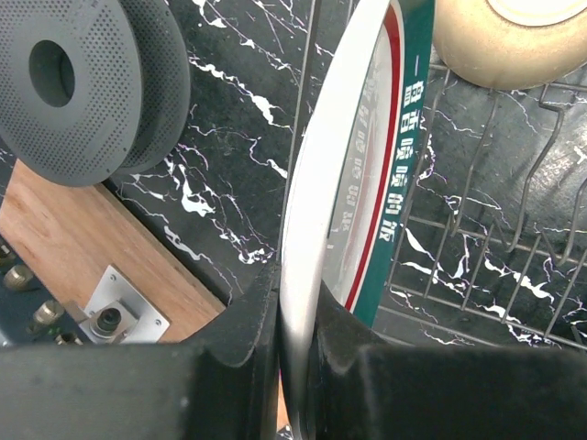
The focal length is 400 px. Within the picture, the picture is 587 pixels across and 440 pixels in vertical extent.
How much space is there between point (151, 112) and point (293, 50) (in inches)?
6.14

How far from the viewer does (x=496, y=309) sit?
1.056 feet

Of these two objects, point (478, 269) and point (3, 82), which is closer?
point (478, 269)

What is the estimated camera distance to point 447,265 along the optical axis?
32.7 centimetres

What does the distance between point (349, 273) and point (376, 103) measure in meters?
0.096

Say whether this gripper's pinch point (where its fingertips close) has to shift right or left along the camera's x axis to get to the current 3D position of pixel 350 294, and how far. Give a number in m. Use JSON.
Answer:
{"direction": "right", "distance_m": 0.034}

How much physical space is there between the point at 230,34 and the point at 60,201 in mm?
286

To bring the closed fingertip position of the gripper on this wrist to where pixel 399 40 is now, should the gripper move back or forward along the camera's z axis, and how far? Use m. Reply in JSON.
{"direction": "forward", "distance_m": 0.037}

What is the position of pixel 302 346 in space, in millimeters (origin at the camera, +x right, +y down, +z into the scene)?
(2, 29, 90)

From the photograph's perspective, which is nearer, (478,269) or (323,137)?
(323,137)

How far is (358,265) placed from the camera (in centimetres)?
23.8

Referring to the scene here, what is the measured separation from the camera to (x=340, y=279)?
0.217 meters

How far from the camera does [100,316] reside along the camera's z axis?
1.405 feet

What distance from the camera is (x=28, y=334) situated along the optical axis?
0.175 metres

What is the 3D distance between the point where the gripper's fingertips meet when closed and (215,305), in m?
0.294

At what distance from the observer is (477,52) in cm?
21.4

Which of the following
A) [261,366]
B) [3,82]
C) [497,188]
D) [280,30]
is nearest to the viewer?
[261,366]

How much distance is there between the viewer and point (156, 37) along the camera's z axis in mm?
363

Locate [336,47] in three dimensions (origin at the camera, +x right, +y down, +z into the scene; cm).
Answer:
(3.4, -13.5, 30.9)

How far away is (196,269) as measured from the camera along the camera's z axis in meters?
0.431

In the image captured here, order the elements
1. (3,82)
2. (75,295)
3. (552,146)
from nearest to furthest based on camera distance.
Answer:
(552,146) < (3,82) < (75,295)

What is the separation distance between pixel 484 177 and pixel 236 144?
21.3cm

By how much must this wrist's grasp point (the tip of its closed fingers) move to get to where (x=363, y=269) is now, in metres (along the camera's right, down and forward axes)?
(0.044, 0.011, 0.093)

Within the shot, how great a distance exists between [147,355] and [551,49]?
0.239 metres

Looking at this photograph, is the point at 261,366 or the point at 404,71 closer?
the point at 261,366

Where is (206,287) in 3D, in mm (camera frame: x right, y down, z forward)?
(-94, 74, 433)

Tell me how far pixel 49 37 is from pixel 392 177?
305mm
